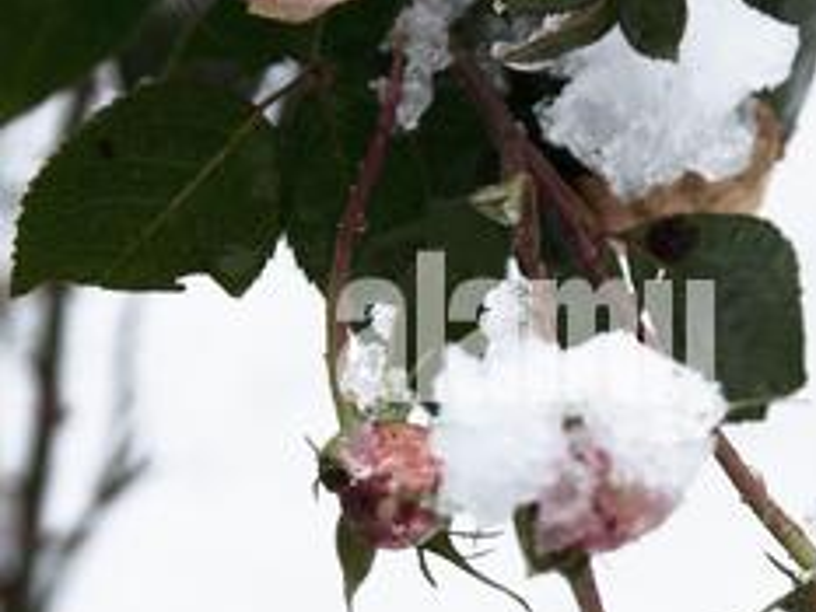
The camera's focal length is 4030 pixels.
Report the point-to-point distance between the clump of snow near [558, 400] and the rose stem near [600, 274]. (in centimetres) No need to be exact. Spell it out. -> Seven centimetres
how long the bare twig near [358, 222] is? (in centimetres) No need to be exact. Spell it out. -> Five centimetres
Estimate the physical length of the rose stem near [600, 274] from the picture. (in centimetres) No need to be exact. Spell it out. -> Nine centimetres
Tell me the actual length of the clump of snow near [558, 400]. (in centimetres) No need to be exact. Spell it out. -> Four centimetres
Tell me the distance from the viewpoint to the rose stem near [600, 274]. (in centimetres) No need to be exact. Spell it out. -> Fifty-eight centimetres
